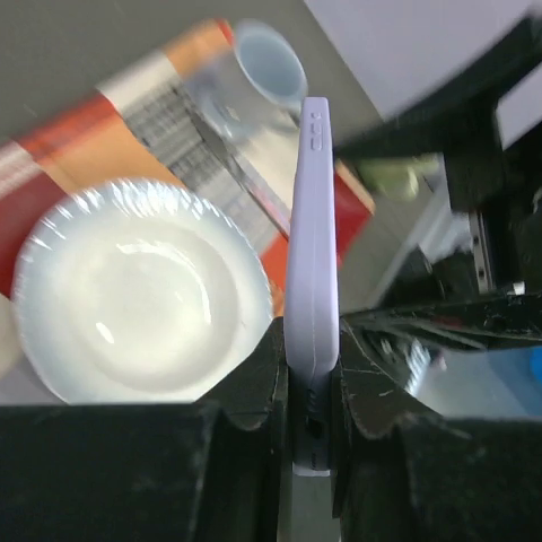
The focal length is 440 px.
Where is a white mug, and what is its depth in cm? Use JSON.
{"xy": [256, 89], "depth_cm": 41.6}
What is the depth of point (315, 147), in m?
0.13
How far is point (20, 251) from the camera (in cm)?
33.1
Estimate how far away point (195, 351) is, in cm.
38.6
